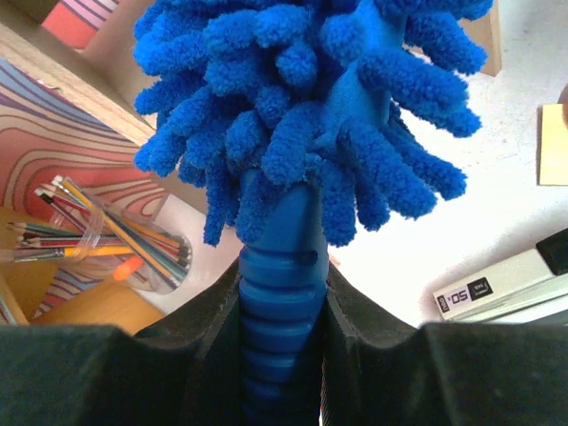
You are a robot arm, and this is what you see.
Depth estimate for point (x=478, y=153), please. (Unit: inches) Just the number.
13.8
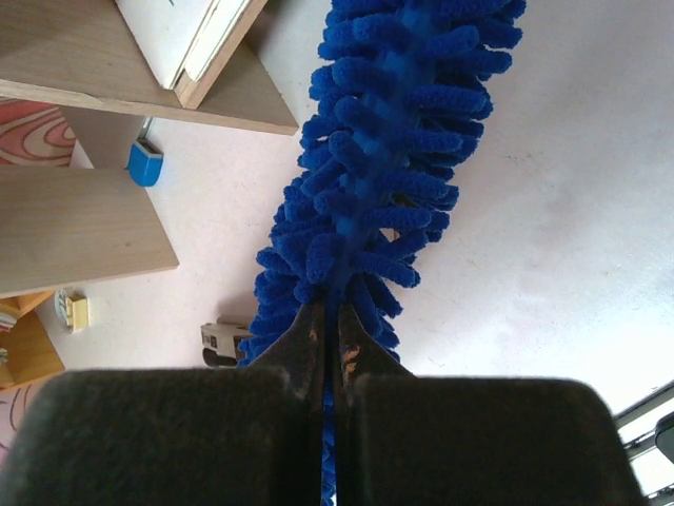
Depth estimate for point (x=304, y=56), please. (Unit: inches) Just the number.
14.6
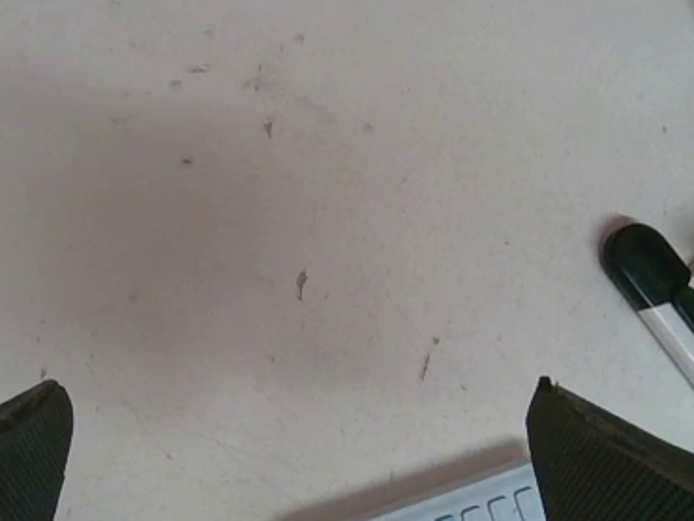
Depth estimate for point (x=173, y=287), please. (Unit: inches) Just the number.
10.4
